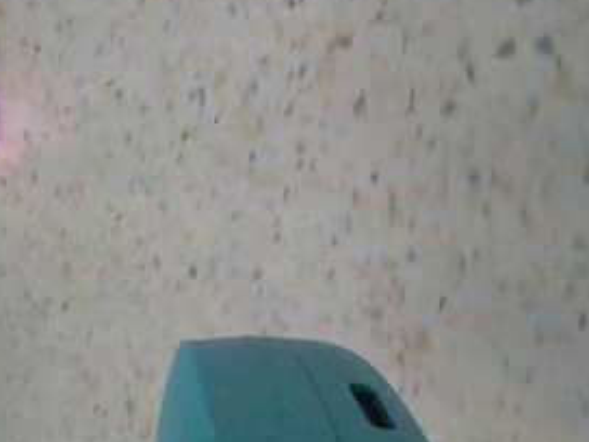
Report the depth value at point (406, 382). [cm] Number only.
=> 16.1
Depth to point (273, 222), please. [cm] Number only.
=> 17.9
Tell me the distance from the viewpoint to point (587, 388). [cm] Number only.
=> 13.1
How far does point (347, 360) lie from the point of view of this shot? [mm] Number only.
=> 92
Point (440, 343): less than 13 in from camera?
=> Yep
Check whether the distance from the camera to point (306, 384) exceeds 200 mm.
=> Nope
